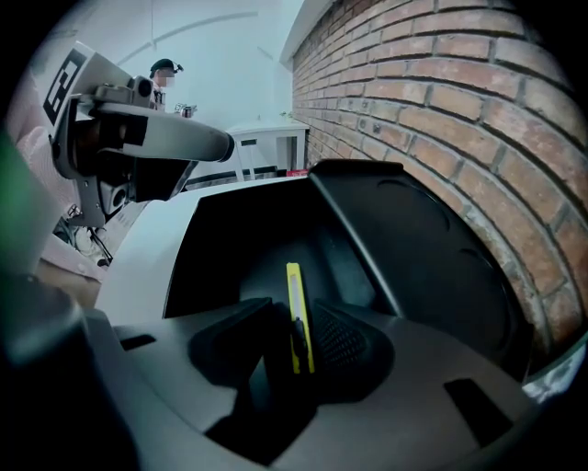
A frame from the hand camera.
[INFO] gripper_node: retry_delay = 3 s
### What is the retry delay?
The retry delay is 3 s.

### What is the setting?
It is an indoor room with a white table beside a brick wall.

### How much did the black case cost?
Can't tell from the photo.

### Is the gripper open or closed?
The gripper looks nearly closed, with its fingers around a slim yellow object.

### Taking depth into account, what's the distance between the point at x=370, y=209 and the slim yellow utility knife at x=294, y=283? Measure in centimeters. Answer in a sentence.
I'd say 8.9cm.

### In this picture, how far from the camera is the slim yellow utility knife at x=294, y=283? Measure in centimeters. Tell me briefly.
About 11.8cm from the camera.

